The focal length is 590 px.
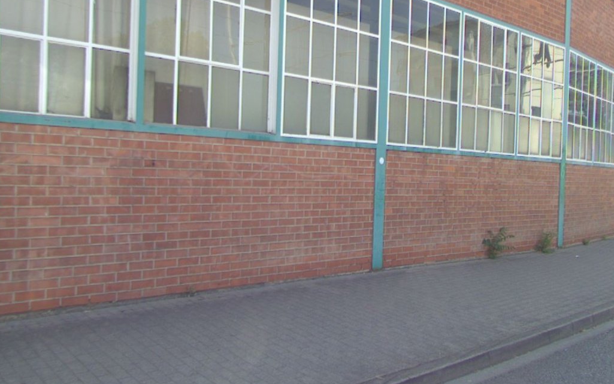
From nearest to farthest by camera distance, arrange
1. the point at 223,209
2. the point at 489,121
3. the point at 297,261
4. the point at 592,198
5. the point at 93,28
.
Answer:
the point at 93,28 → the point at 223,209 → the point at 297,261 → the point at 489,121 → the point at 592,198

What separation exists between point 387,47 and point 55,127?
527cm

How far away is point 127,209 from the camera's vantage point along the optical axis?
5301 millimetres

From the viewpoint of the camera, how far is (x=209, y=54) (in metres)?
6.25

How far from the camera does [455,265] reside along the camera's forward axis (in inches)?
328

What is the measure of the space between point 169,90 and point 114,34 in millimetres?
720

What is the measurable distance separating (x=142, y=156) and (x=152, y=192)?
33cm

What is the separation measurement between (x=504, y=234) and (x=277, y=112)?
4.87 meters

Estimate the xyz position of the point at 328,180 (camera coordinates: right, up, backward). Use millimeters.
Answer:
(247, 132, -6963)

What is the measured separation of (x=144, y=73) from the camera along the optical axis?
5495 millimetres

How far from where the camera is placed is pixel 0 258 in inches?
181

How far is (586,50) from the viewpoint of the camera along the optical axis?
453 inches

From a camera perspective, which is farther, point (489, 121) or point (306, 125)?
point (489, 121)

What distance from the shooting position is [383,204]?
7.58m

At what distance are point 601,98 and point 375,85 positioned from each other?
23.7 ft

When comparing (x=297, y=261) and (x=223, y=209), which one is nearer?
(x=223, y=209)

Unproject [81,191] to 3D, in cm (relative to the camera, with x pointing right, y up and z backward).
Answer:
(-193, 1, -501)

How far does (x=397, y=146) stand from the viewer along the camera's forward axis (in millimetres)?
7710

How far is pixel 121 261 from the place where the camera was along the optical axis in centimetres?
526

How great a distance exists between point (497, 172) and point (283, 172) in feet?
14.4

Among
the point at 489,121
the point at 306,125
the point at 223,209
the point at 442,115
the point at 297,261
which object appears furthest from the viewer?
the point at 489,121

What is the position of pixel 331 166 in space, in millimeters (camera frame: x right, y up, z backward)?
(286, 289, -7000)

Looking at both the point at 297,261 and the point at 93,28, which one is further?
the point at 297,261
